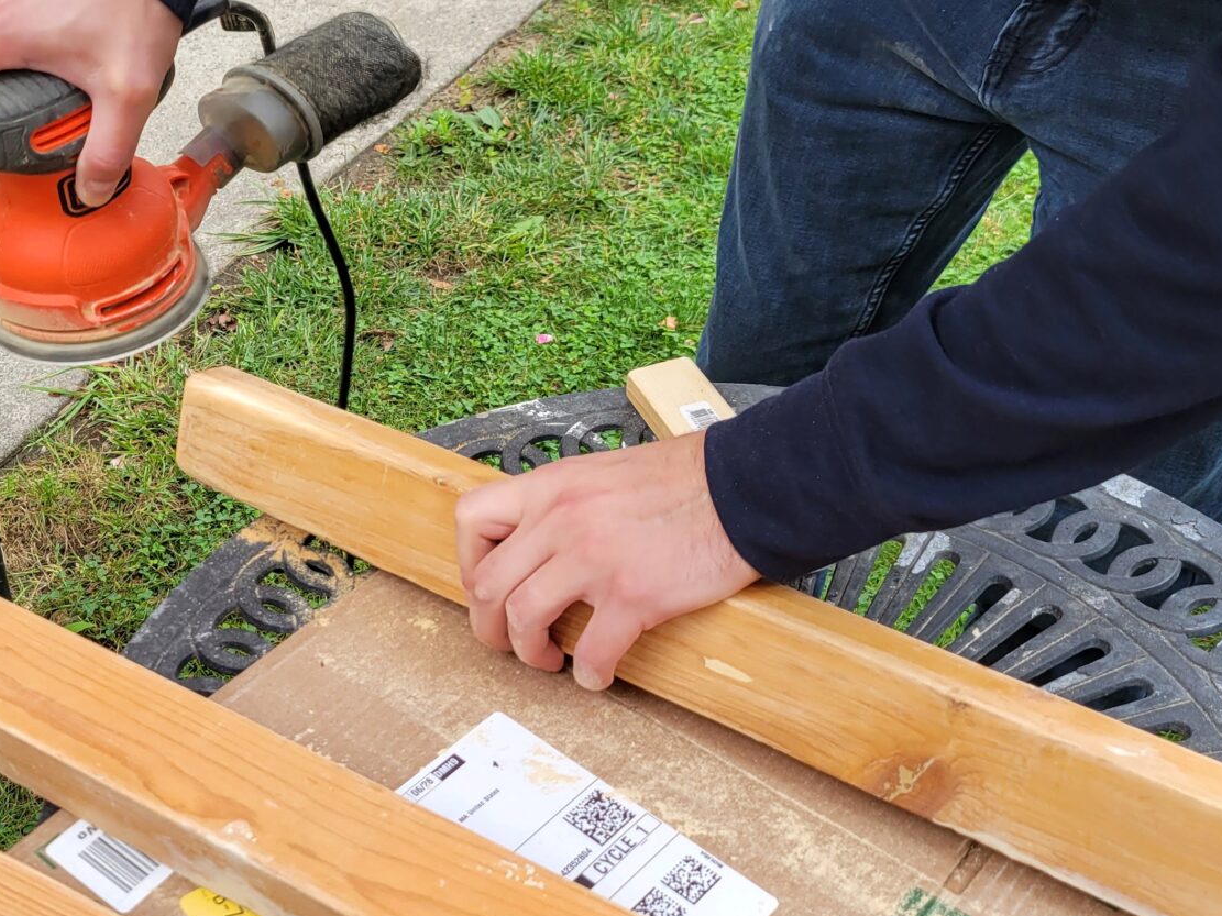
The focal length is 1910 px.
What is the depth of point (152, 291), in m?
0.969
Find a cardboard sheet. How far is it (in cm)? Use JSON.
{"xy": [712, 796], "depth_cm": 90.5}
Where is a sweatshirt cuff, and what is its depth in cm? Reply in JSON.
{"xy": [788, 483], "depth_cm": 83.7}
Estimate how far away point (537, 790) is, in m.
0.900
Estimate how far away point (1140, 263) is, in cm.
74.7
